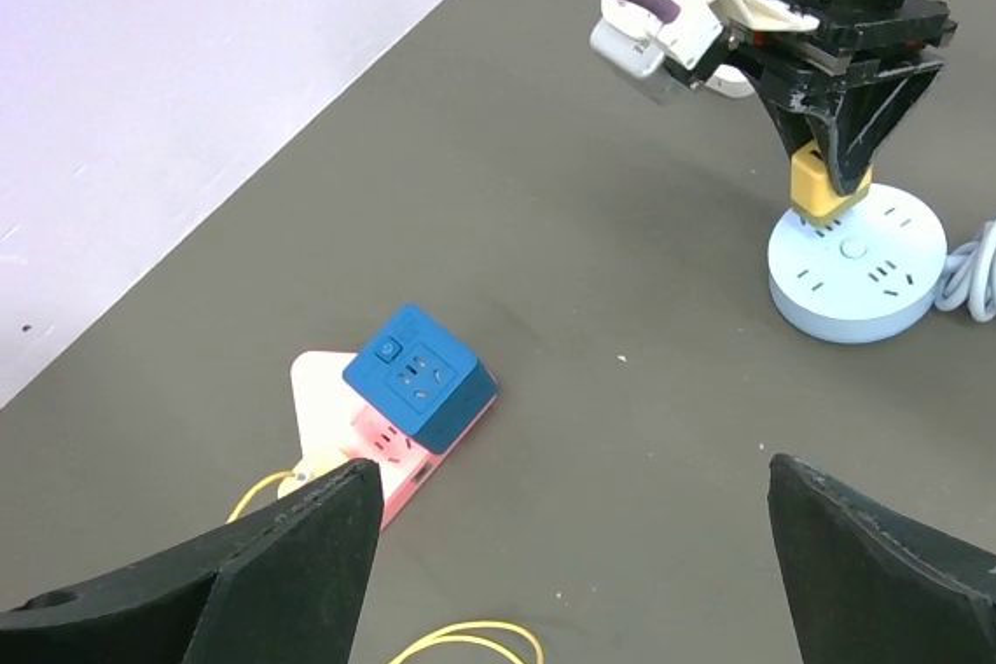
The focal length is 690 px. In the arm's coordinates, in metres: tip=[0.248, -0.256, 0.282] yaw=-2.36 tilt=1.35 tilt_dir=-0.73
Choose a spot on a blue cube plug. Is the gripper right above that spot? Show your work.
Blue cube plug: at (416, 374)
Going straight down, the gripper lands at: (695, 630)
Offset right in the image ~ -0.135 m
Offset up in the image ~ 0.127 m
Image right, in the arm's axes = (cos(yaw), sin(yaw)) = (cos(-2.36), sin(-2.36)) = (-0.710, -0.704)
Image up, in the arm's axes = (-sin(yaw), cos(yaw)) = (0.704, -0.710)
Move = offset right * image right + offset up * image up = -0.135 * (-0.710, -0.704) + 0.127 * (0.704, -0.710) = (0.185, 0.005) m
Goal = tip + move = (0.248, -0.256) + (0.185, 0.005) = (0.433, -0.251) m
Length of the move = sqrt(0.185**2 + 0.005**2) = 0.185 m
Lined up (within 0.02 m)? 0.185 >= 0.02, so no
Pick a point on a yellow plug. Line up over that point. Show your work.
Yellow plug: at (816, 201)
Going straight down, the gripper lands at: (695, 630)
Offset right in the image ~ 0.092 m
Offset up in the image ~ 0.215 m
Image right, in the arm's axes = (cos(yaw), sin(yaw)) = (cos(-2.36), sin(-2.36)) = (-0.710, -0.704)
Image up, in the arm's axes = (-sin(yaw), cos(yaw)) = (0.704, -0.710)
Move = offset right * image right + offset up * image up = 0.092 * (-0.710, -0.704) + 0.215 * (0.704, -0.710) = (0.086, -0.217) m
Goal = tip + move = (0.248, -0.256) + (0.086, -0.217) = (0.334, -0.473) m
Length of the move = sqrt(0.086**2 + (-0.217)**2) = 0.233 m
Lined up already (within 0.02 m)? 0.233 >= 0.02, so no
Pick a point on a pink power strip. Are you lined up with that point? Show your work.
Pink power strip: at (336, 418)
Going straight down, the gripper lands at: (695, 630)
Offset right in the image ~ -0.213 m
Offset up in the image ~ 0.129 m
Image right, in the arm's axes = (cos(yaw), sin(yaw)) = (cos(-2.36), sin(-2.36)) = (-0.710, -0.704)
Image up, in the arm's axes = (-sin(yaw), cos(yaw)) = (0.704, -0.710)
Move = offset right * image right + offset up * image up = -0.213 * (-0.710, -0.704) + 0.129 * (0.704, -0.710) = (0.242, 0.058) m
Goal = tip + move = (0.248, -0.256) + (0.242, 0.058) = (0.490, -0.198) m
Length of the move = sqrt(0.242**2 + 0.058**2) = 0.249 m
Lined up (within 0.02 m)? 0.249 >= 0.02, so no
